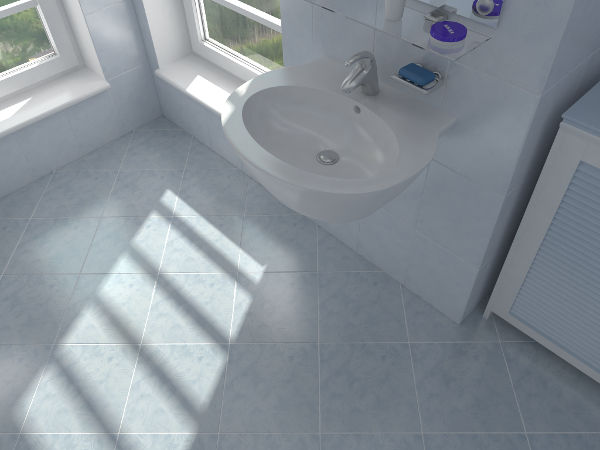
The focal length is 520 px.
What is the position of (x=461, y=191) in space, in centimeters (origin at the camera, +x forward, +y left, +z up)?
(158, -49, 10)

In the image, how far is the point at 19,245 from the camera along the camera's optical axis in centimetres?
231

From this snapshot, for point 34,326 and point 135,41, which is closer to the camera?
point 34,326

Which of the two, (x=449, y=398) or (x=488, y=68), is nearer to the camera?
(x=488, y=68)

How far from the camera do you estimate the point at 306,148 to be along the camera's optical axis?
5.21 feet

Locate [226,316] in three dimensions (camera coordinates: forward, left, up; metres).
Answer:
(2.02, 0.29, -0.36)

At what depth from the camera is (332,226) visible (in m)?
2.25

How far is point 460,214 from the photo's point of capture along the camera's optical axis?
164cm

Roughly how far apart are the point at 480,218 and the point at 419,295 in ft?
1.82

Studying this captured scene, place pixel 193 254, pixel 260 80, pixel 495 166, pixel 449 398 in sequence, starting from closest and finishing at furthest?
pixel 495 166
pixel 260 80
pixel 449 398
pixel 193 254

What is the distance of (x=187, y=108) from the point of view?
268 cm

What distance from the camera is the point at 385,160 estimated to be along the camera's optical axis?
1459mm

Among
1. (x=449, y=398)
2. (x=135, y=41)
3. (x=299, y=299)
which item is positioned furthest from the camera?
(x=135, y=41)

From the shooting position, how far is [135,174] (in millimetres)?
2611

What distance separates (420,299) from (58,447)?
1.38 metres

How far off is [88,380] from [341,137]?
1.23 m

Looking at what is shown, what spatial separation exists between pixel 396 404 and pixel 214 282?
2.82ft

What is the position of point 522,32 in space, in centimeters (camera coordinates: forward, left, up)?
(118, -51, 44)

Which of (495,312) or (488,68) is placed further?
(495,312)

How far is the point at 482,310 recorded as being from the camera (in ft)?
6.58

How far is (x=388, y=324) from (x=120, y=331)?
1.03 meters

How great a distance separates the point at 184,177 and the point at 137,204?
0.26m

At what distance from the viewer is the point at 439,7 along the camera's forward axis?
4.27ft
